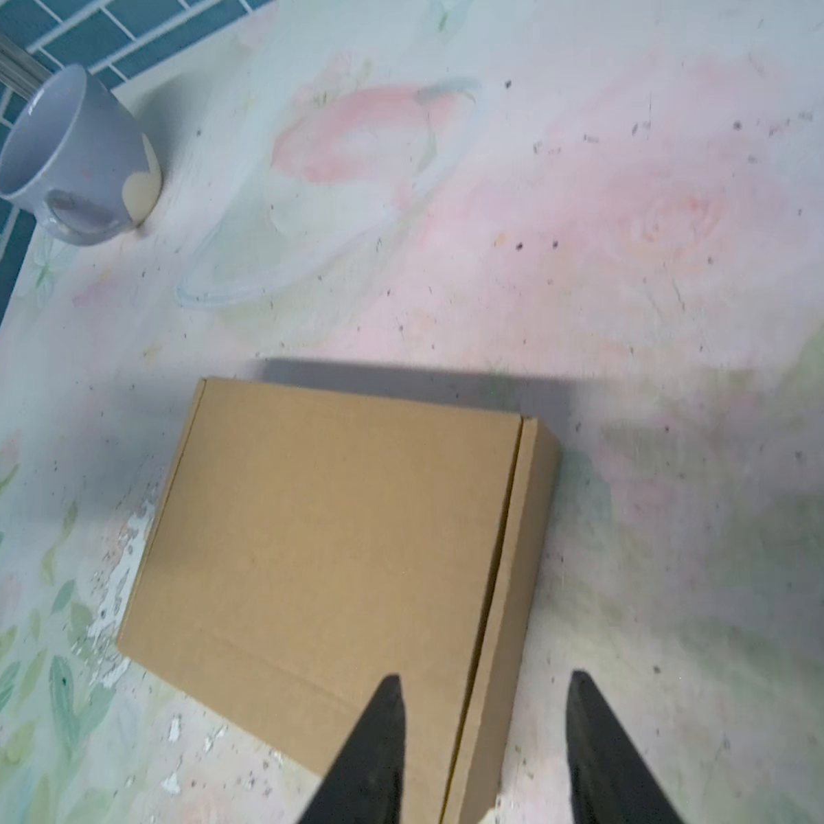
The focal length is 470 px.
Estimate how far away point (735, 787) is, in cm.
15.8
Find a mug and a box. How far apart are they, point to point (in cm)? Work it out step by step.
Mug: pixel (75, 169), depth: about 36.2 cm
Box: pixel (340, 559), depth: about 19.7 cm
Gap in the image plane: about 35.2 cm
Depth gap = 36.2 - 19.7 = 16.5 cm
Distance = sqrt(gap in the image plane^2 + depth gap^2) = sqrt(35.2^2 + 16.5^2) = 38.9 cm
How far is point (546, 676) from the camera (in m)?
0.192
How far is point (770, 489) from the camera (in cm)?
17.7
